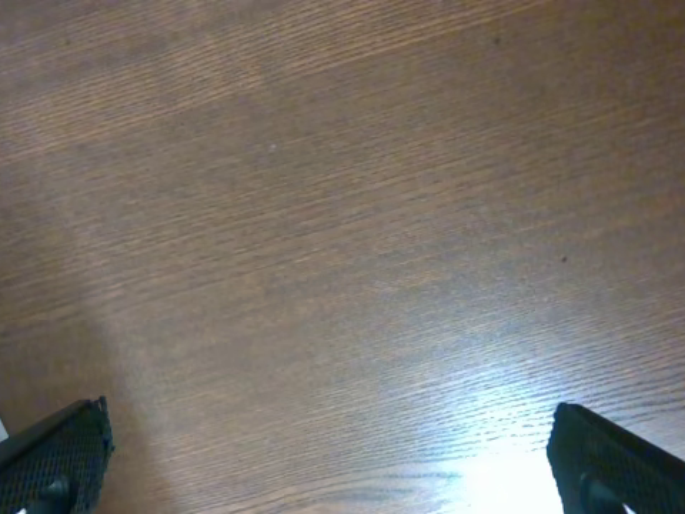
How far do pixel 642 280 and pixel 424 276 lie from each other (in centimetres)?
13.7

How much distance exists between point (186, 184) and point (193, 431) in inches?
6.19

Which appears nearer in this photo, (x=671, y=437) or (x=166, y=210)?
(x=166, y=210)

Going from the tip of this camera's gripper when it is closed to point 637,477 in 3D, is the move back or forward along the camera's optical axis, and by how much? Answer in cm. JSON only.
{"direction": "back", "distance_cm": 2.5}

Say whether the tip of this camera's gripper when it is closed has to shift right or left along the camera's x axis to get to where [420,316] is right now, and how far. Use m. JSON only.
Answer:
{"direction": "right", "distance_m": 0.052}

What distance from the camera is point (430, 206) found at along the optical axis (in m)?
0.285

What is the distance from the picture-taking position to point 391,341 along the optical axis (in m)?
0.292

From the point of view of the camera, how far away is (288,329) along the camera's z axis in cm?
28.9

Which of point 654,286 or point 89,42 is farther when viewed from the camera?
point 654,286

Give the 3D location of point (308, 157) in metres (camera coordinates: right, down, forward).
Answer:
(-0.021, -0.060, 0.279)

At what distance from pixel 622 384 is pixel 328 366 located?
188 mm

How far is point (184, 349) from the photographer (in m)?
0.288

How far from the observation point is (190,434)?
294 mm

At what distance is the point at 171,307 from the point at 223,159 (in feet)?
0.320

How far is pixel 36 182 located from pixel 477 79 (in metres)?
0.275

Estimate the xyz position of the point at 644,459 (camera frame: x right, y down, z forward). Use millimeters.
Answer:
(45, 30, 70)

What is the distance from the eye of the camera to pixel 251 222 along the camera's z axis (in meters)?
0.282

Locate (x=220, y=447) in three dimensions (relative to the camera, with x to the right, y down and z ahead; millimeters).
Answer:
(-79, 123, 296)

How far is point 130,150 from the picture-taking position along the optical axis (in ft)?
0.904

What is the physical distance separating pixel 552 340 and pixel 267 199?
19.9 cm

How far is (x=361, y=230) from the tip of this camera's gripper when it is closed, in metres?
0.197

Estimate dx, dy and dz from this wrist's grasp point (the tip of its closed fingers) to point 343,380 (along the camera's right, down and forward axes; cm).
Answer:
(0.4, 4.4, 19.9)

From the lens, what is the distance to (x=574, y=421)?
0.287ft

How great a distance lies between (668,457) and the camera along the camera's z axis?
0.070 meters

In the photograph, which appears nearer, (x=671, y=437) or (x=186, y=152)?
(x=186, y=152)
